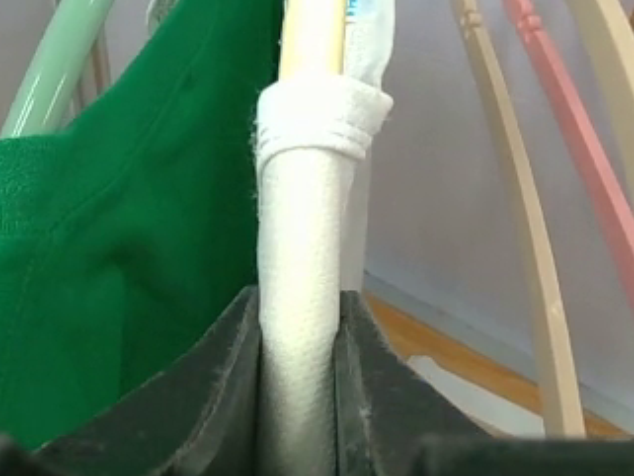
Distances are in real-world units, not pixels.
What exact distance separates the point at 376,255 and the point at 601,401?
239 millimetres

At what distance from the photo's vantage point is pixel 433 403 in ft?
0.299

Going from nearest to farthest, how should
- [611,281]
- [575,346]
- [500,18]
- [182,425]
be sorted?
1. [182,425]
2. [500,18]
3. [611,281]
4. [575,346]

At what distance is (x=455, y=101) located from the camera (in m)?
0.583

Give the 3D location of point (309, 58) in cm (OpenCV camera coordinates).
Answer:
(-0.1, -3.4, 14.2)

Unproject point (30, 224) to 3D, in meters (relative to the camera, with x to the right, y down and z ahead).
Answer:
(-0.068, -0.003, 0.185)

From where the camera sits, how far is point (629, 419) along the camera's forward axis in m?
0.655

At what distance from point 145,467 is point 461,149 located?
560 mm

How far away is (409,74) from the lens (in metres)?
0.590

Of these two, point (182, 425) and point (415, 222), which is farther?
point (415, 222)

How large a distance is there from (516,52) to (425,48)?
7.2cm

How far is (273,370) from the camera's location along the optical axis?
0.120m

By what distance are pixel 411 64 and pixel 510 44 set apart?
0.278 feet

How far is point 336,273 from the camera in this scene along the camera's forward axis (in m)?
0.128

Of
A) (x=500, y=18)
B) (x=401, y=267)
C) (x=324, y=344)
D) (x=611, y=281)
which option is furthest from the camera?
(x=401, y=267)

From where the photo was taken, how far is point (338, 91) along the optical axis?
0.132m

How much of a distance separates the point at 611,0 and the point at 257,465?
0.578ft

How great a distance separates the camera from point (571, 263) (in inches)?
24.14

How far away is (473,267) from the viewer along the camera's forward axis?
67.4cm

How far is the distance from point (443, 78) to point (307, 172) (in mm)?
472

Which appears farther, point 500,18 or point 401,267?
point 401,267

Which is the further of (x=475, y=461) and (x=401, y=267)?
(x=401, y=267)

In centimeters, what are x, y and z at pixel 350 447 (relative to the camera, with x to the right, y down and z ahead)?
(0.4, 2.2, 8.3)
